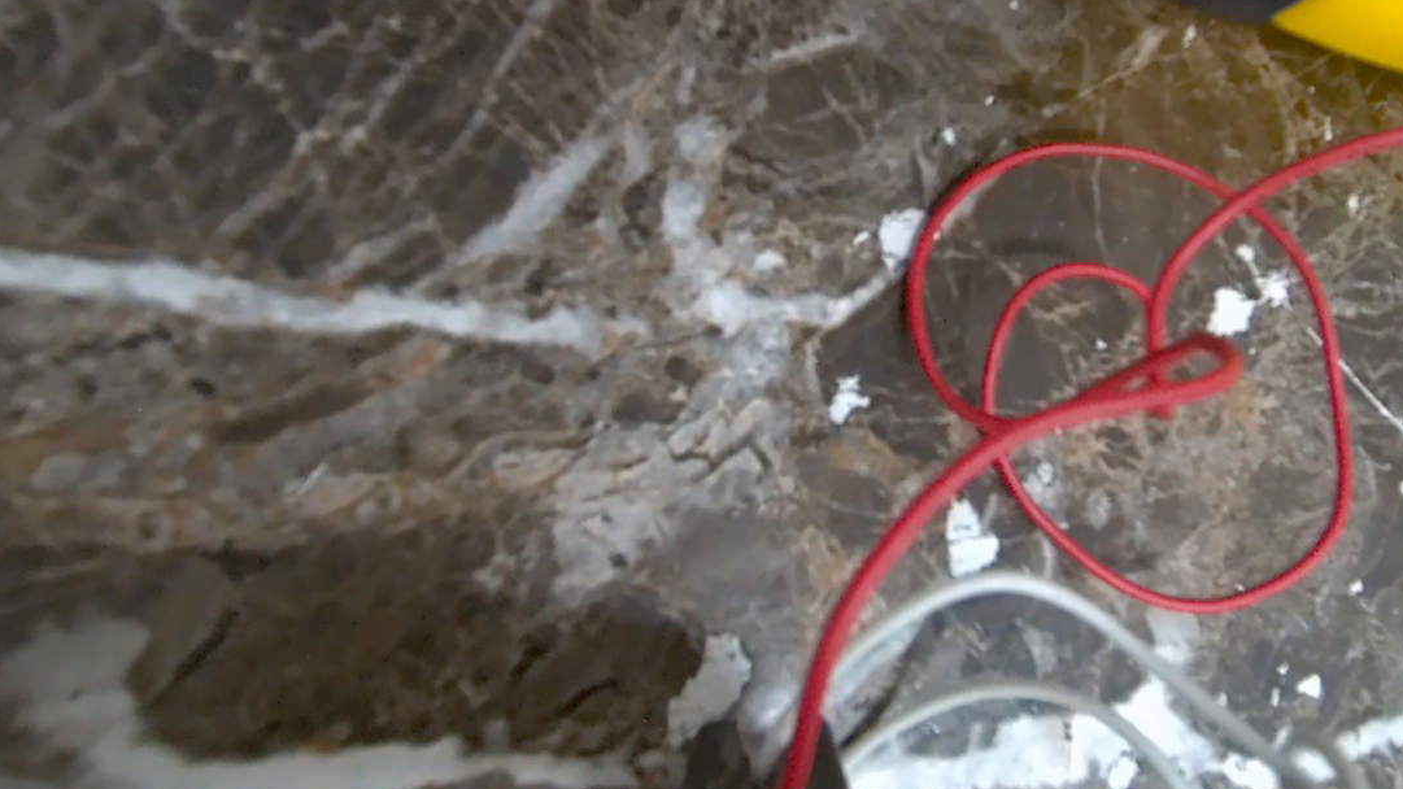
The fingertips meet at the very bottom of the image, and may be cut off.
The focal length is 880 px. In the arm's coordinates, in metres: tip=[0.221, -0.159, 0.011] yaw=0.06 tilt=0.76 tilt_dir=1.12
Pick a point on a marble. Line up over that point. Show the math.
Marble: pixel (234, 166)
Where the gripper would land: (736, 754)
Offset right in the picture ≈ -0.055 m
Offset up in the picture ≈ 0.058 m
Picture right, in the arm's axes = (cos(yaw), sin(yaw)) = (cos(0.06), sin(0.06)) = (0.998, 0.060)
Picture up, in the arm's axes = (-sin(yaw), cos(yaw)) = (-0.060, 0.998)
Move = offset right · picture right + offset up · picture up = -0.055 · (0.998, 0.060) + 0.058 · (-0.060, 0.998) = (-0.058, 0.055) m
New position = tip + move = (0.221, -0.159) + (-0.058, 0.055) = (0.163, -0.104) m
Distance to move = √((-0.058)² + 0.055²) = 0.080 m
Lined up to begin with (within 0.02 m)? 0.080 ≥ 0.02, so no
